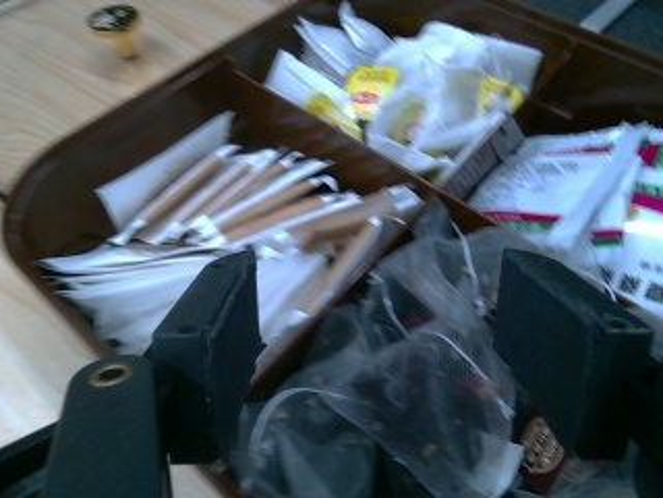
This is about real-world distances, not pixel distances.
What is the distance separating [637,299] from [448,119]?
10.9 cm

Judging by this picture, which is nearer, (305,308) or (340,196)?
(305,308)

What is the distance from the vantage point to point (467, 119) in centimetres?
21.2

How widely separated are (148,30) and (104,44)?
3.3 centimetres

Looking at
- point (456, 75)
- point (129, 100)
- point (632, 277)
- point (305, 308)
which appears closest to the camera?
point (305, 308)

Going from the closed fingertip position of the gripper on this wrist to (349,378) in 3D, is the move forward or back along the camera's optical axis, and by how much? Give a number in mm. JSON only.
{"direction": "forward", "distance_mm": 33}

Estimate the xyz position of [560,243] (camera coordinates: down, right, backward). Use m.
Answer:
(-0.002, 0.087, -0.168)

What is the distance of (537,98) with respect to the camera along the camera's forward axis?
0.800ft

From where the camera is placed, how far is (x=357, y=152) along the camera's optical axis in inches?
7.64

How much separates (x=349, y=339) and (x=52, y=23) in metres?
0.35

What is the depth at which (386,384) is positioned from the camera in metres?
0.14

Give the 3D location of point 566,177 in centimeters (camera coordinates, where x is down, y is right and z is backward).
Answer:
(-3.2, 10.4, -19.7)

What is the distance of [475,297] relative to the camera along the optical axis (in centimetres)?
15.2

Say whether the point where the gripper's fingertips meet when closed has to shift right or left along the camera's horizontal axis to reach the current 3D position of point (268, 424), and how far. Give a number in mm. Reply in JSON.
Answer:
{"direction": "left", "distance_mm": 29}

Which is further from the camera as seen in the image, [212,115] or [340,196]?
[212,115]

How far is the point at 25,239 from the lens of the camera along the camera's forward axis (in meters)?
0.17

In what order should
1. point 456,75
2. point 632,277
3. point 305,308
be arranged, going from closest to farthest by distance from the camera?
1. point 305,308
2. point 632,277
3. point 456,75

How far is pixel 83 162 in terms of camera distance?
19.0 cm

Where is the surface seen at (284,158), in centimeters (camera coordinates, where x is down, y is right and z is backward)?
(-4.2, -2.2, -21.2)

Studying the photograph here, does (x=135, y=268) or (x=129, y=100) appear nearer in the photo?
(x=135, y=268)

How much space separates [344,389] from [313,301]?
1.19 inches

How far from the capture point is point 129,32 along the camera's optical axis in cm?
29.1

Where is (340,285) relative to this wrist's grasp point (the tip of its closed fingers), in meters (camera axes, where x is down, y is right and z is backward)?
(0.006, -0.007, -0.044)

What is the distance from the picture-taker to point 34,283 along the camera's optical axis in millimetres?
151

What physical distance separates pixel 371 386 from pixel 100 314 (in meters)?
0.09

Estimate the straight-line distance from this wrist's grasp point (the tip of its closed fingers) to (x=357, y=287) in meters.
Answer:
0.05

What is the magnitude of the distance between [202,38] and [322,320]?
0.27 m
